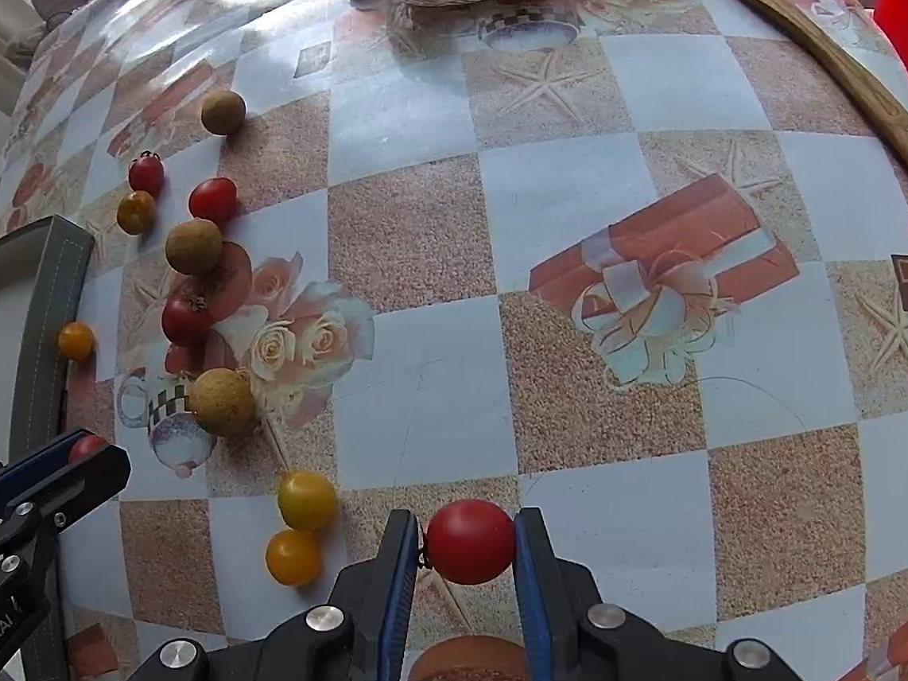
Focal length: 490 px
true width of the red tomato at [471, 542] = 21 millimetres
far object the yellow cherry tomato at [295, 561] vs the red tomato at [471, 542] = The yellow cherry tomato
